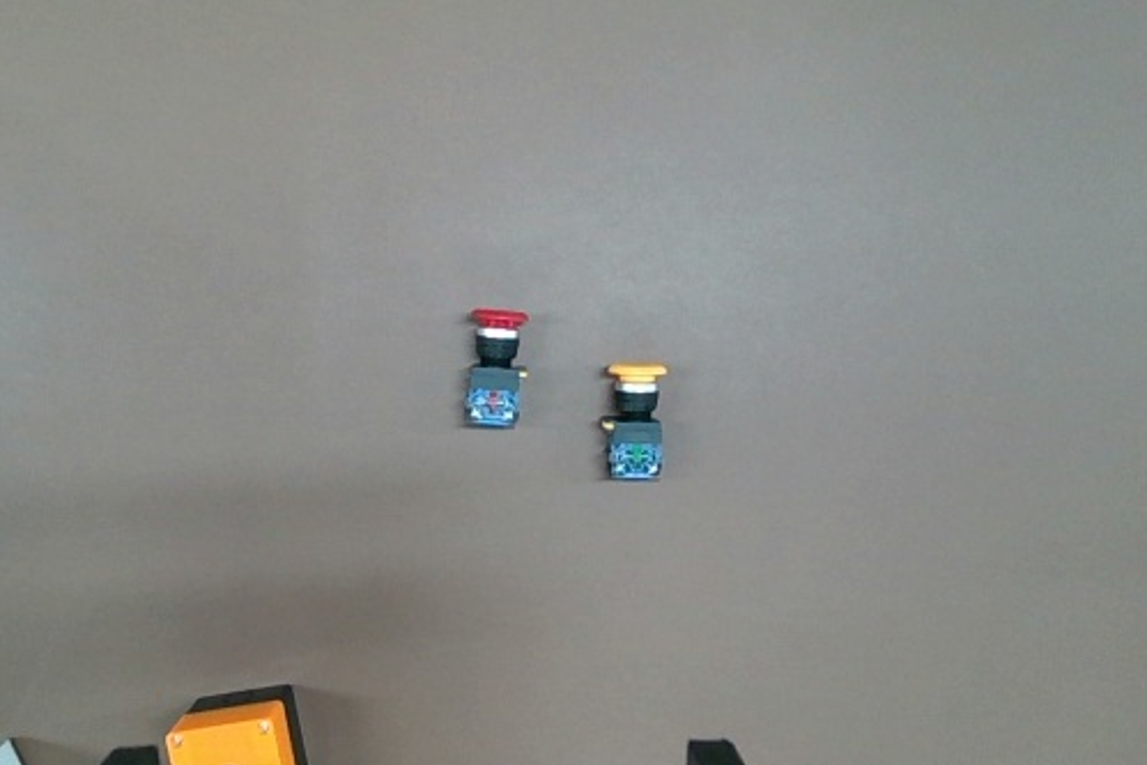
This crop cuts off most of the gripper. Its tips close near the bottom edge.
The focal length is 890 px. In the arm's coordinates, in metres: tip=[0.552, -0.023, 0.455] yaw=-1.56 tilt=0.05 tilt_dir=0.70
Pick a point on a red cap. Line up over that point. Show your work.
Red cap: at (495, 318)
Going straight down, the gripper lands at: (484, 471)
Offset right in the picture ≈ 0.009 m
Offset up in the picture ≈ 0.104 m
Picture right, in the arm's axes = (cos(yaw), sin(yaw)) = (cos(-1.56), sin(-1.56)) = (0.011, -1.000)
Picture up, in the arm's axes = (-sin(yaw), cos(yaw)) = (1.000, 0.011)
Move = offset right * picture right + offset up * picture up = 0.009 * (0.011, -1.000) + 0.104 * (1.000, 0.011) = (0.104, -0.008) m
Goal = tip + move = (0.552, -0.023) + (0.104, -0.008) = (0.656, -0.031) m
Length of the move = sqrt(0.104^2 + (-0.008)^2) = 0.104 m
Already lined up (within 0.02 m)? 0.104 >= 0.02, so no
